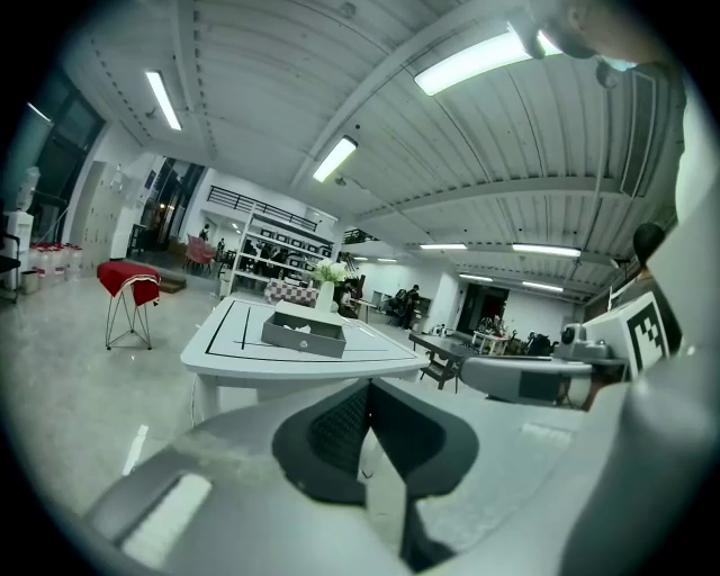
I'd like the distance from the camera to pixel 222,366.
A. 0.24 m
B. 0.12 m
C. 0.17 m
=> A
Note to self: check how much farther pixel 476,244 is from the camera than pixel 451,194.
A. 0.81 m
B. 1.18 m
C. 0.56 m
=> B
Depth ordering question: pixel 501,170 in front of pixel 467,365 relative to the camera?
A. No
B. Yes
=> A
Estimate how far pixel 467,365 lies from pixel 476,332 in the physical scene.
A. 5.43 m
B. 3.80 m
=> B
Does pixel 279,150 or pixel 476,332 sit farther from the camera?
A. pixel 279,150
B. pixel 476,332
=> B
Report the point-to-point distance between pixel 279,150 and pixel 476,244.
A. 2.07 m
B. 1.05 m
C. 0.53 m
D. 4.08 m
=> D
